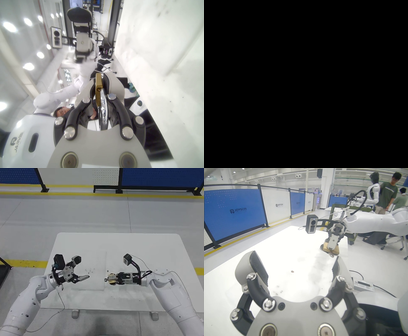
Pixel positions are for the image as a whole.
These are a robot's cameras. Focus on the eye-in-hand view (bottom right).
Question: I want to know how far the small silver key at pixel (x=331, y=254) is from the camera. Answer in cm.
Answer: Roughly 22.0 centimetres from the viewpoint.

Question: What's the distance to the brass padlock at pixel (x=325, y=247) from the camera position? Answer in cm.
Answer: That's 21.8 centimetres.

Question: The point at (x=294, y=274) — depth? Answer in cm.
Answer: It's about 34.0 centimetres away.

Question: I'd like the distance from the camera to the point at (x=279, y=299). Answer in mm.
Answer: About 64 millimetres.

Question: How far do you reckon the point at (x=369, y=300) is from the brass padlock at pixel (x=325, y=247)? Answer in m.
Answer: I'd say 0.596 metres.

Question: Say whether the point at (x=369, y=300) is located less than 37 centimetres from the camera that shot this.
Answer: no

